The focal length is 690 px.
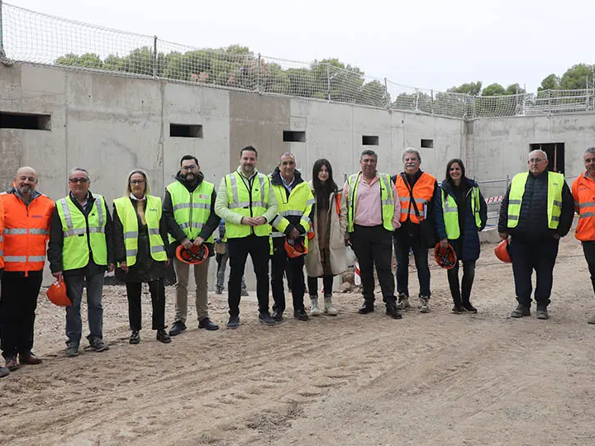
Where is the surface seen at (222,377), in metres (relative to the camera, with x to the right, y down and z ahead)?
(-0.63, 1.30, 5.74)

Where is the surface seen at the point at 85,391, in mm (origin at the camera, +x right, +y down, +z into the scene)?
(-1682, 1341, 5410)

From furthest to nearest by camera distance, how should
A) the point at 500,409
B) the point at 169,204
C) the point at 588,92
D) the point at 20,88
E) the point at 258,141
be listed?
the point at 588,92, the point at 258,141, the point at 20,88, the point at 169,204, the point at 500,409

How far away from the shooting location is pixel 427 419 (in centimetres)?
472

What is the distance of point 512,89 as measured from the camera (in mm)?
43370

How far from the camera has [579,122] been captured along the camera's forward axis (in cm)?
2139

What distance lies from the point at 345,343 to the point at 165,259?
2.03m

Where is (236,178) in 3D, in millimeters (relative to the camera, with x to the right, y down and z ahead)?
(-674, -490, 7599)

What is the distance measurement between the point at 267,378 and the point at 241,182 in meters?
2.58

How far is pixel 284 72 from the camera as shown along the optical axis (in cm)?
1561

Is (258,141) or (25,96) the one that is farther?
(258,141)

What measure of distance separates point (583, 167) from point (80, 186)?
18.5 metres

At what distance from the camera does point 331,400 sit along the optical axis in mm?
5137

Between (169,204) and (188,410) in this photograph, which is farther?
(169,204)

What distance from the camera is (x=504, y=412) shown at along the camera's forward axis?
482cm

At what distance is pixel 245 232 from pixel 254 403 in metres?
2.78

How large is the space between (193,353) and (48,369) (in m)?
1.33

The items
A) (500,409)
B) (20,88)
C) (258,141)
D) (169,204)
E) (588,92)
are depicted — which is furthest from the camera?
(588,92)

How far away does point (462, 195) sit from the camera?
8497mm

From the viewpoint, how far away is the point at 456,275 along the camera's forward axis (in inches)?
342

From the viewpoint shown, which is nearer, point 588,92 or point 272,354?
point 272,354

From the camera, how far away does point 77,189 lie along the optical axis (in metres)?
6.43

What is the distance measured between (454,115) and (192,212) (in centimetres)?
1665
